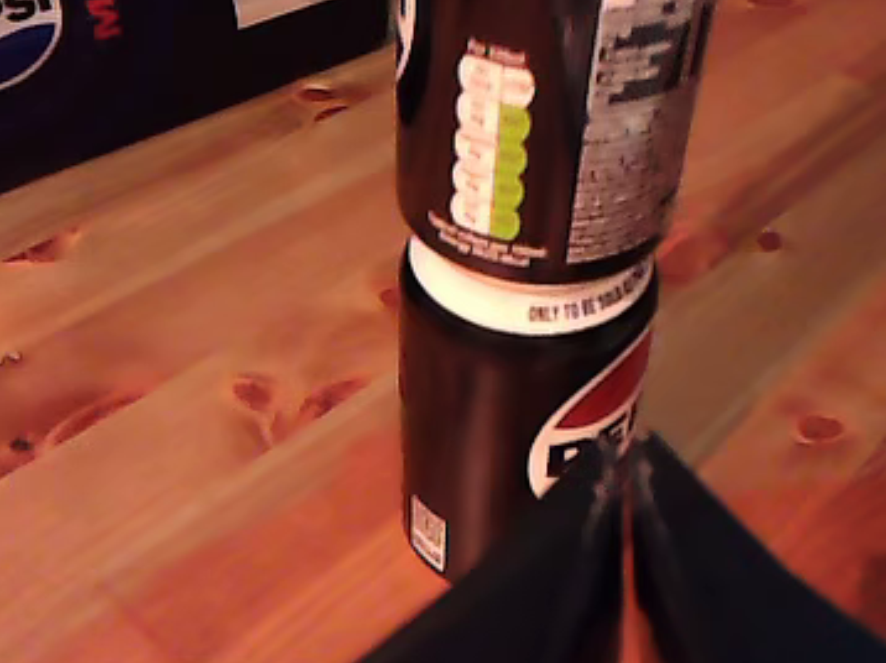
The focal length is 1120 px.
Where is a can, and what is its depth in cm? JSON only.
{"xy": [516, 374], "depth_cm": 25.6}
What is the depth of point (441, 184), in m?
0.231
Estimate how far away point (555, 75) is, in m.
0.207
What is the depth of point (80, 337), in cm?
38.1
